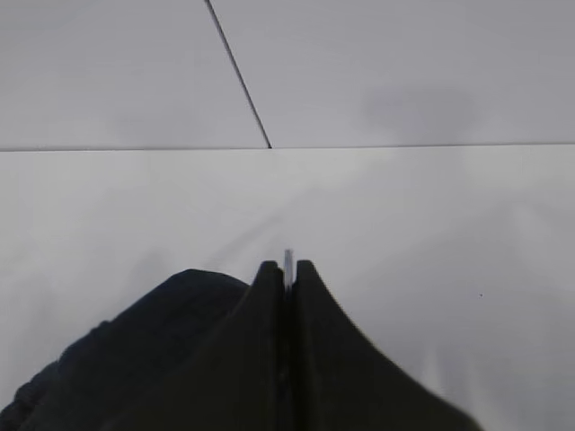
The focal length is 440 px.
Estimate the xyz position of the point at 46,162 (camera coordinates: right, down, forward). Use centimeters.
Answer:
(-28.4, -4.4, 51.8)

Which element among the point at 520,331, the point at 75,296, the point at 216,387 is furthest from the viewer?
the point at 75,296

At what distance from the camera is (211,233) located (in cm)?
39.5

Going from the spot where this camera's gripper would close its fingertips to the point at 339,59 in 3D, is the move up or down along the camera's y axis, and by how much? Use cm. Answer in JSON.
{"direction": "up", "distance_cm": 13.3}

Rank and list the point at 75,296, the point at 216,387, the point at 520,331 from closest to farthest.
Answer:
the point at 216,387, the point at 520,331, the point at 75,296

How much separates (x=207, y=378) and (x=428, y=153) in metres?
0.35

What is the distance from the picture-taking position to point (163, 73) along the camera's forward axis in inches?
15.61

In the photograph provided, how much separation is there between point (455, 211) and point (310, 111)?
148 millimetres

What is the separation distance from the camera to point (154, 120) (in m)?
0.45

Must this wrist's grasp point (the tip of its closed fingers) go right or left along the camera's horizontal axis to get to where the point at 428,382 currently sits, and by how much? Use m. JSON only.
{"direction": "right", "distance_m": 0.090}

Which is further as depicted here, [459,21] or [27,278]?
[27,278]

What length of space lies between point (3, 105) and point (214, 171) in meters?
0.26

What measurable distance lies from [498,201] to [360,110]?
131 mm

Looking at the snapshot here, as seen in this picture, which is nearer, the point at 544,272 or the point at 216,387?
the point at 216,387

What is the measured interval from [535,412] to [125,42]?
402mm

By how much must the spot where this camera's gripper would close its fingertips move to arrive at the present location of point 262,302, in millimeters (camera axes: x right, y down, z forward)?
(-5, -3, -25)

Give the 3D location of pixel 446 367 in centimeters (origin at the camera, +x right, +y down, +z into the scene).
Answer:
(10.1, 10.9, 28.6)

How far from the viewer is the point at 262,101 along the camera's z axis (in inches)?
15.49

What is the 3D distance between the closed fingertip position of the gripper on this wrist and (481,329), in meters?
0.22

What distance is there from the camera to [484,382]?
27.6cm

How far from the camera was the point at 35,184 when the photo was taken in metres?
0.50

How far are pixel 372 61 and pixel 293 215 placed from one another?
142mm

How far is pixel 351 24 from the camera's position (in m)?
0.31

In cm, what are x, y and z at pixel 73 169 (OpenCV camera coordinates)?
(-24.3, -3.4, 49.8)

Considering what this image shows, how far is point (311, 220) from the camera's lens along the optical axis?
37.8 cm

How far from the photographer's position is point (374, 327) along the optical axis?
31.2 centimetres

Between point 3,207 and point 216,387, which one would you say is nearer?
point 216,387
